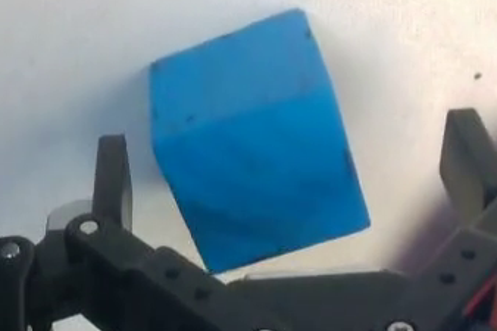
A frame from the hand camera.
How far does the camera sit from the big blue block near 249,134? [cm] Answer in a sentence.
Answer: The depth of the big blue block near 249,134 is 23.5 cm.
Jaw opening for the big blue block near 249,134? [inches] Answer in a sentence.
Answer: Width-wise, the big blue block near 249,134 comes in at 1.9 in.
